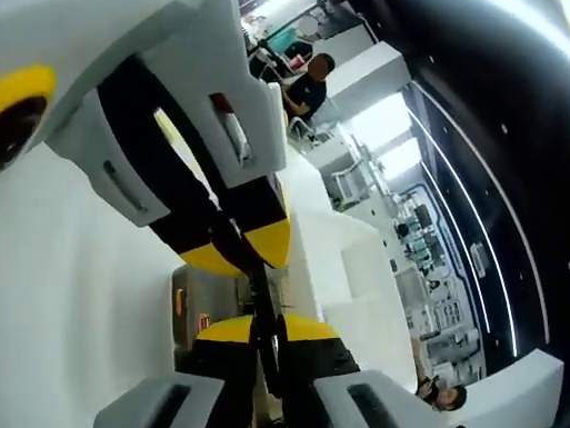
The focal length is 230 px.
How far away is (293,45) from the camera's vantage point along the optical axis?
1.496 metres

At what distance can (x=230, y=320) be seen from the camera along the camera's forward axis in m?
0.098

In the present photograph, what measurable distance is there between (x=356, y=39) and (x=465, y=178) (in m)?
3.365

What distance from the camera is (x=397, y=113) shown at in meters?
4.333

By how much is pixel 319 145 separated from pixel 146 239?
3.260 m

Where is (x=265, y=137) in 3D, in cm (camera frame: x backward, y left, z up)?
(-6.8, 0.6, 2.3)

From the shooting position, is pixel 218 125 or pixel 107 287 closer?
pixel 218 125

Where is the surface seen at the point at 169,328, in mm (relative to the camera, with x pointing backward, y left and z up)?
(-260, 151, -156)

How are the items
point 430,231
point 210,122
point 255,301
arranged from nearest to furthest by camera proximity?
1. point 210,122
2. point 255,301
3. point 430,231

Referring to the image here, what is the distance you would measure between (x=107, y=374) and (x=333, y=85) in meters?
4.382

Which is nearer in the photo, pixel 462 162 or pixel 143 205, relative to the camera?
pixel 143 205

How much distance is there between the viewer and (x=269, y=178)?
0.079m

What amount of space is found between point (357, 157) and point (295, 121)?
3.907 feet

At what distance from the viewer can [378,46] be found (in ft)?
10.874

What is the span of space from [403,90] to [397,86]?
47.6cm

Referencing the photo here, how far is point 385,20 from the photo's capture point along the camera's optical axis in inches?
104.92

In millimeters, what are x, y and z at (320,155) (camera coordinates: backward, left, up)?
(-3193, -504, 819)

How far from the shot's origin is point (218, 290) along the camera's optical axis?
0.472 feet

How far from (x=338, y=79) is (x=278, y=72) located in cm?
202.2

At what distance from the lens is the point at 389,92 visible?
3724mm

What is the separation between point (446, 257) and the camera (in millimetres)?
4215

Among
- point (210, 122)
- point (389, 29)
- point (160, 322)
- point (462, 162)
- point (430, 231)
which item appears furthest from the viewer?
point (430, 231)
